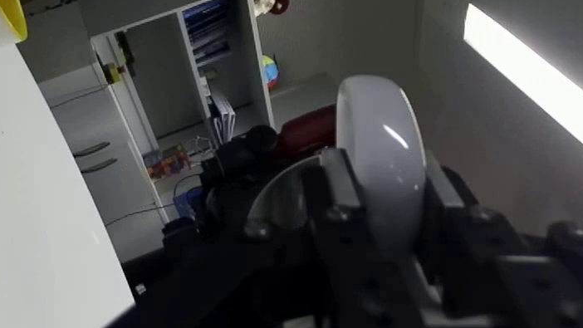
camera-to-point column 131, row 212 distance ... 2.7 m
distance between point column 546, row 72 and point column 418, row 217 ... 2.3 m
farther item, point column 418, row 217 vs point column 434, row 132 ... point column 434, row 132
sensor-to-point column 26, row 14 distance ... 2.4 m
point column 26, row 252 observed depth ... 0.5 m
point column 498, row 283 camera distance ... 0.1 m
